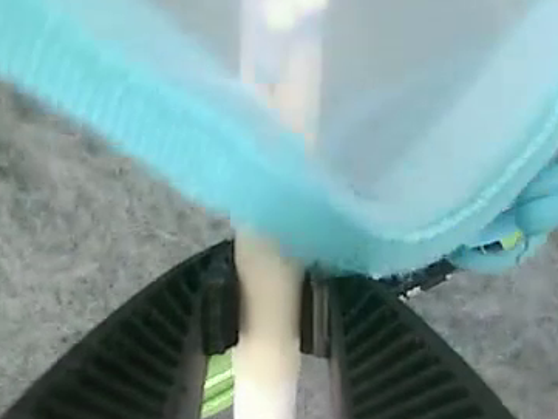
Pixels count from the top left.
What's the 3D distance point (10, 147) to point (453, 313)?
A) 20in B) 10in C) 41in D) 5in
D)
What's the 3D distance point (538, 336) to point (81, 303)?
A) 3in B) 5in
B)
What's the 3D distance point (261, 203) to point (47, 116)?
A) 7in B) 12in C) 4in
C)
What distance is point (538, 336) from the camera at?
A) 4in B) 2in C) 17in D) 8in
D)
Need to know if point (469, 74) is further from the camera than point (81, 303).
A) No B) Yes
A)
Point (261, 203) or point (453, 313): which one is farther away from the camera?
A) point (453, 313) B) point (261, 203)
A)
